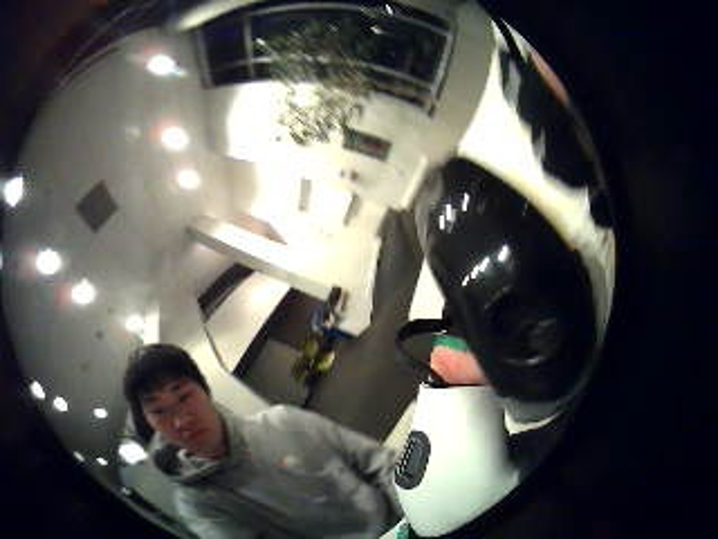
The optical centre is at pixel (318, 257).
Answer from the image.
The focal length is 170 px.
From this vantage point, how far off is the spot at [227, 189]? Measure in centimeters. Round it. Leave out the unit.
405
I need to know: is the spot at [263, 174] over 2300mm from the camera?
Yes
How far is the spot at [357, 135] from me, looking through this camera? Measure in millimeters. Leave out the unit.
2122
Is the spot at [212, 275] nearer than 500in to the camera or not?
Yes
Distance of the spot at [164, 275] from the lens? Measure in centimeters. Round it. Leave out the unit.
310
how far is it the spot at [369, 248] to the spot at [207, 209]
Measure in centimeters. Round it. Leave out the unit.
385
